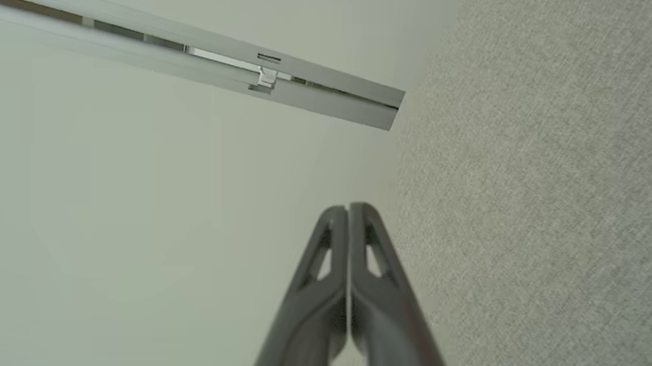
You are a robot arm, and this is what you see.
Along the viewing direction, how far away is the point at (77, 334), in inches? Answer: 40.1
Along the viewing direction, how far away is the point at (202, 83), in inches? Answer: 29.0
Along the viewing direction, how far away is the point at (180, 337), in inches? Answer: 41.5
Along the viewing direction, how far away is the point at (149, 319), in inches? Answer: 39.9
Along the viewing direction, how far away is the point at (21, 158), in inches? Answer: 30.7
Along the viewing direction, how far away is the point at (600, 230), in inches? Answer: 7.1
